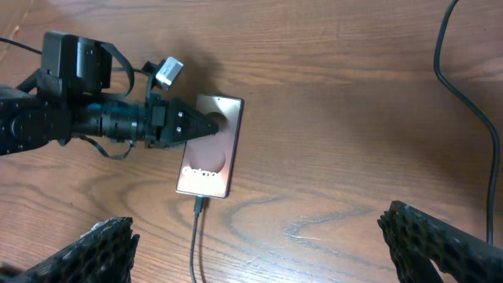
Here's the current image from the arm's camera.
Determine the left-right offset of the phone at (210, 149) from the fingertips. Tell me briefly.
Approximately 2.6 inches to the left.
If the hand keeps moving straight where it points, how far until the fingertips are level with the phone at (210, 149)? Tell me briefly.
11.7 inches more.
